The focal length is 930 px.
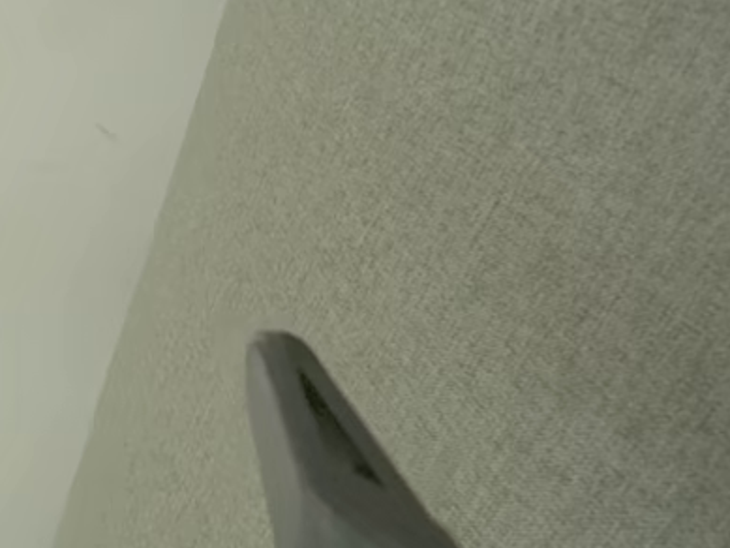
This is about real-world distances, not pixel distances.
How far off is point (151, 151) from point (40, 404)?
8.93 inches

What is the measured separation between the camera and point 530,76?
0.219 meters

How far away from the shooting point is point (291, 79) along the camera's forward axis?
32.3 centimetres

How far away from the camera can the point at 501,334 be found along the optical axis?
0.212 m

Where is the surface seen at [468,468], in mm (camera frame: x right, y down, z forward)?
(22, 42, 212)

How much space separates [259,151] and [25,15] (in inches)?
11.54

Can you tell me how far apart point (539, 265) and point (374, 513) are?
127mm

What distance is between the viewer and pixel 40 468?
2.358 feet

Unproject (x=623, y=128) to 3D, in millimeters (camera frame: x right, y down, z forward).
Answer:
(46, -27, 196)

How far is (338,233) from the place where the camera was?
0.272m

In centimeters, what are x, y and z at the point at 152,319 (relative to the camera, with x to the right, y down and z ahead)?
(-9.5, 2.0, 41.4)

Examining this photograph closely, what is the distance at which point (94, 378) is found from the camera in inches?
27.21

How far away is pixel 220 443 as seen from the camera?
12.45 inches

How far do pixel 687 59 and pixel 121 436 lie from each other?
1.019ft

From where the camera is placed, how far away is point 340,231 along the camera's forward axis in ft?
0.895

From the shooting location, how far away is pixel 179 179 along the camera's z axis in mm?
431
